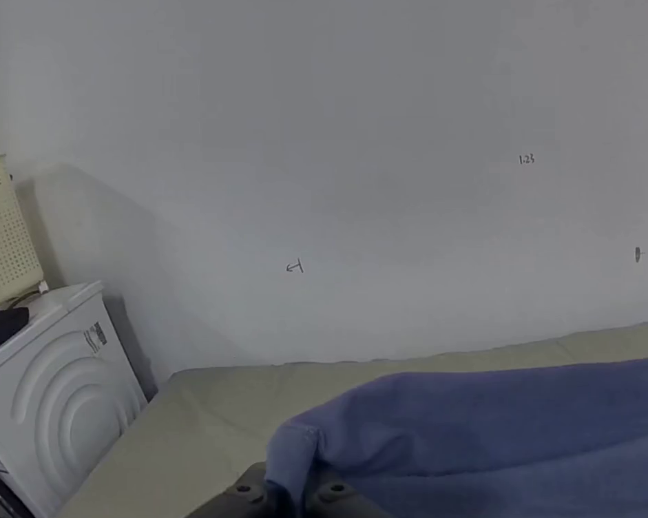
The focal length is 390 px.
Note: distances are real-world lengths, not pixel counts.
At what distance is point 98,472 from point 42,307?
19.90 inches

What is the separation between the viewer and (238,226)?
104.4cm

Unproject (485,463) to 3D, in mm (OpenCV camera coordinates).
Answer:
(58, 70, 117)

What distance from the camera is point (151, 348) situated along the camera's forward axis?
122.4 centimetres

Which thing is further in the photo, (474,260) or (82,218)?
(82,218)

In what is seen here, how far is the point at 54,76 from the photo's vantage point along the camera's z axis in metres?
0.975

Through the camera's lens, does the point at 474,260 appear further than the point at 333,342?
No

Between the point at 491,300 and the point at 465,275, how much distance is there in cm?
10.4

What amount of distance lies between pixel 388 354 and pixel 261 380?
363 millimetres

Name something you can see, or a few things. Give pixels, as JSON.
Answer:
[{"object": "shirt", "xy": [631, 481]}]

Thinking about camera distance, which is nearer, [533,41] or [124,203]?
[533,41]

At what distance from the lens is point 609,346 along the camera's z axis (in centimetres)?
82.1

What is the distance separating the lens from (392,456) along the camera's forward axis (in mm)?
117

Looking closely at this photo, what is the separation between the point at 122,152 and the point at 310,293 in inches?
27.28

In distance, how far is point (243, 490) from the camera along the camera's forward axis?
0.087m

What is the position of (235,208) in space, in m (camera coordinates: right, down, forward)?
(-0.235, -0.138, 1.031)

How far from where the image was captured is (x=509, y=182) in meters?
0.896

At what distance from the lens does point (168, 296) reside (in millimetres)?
1149
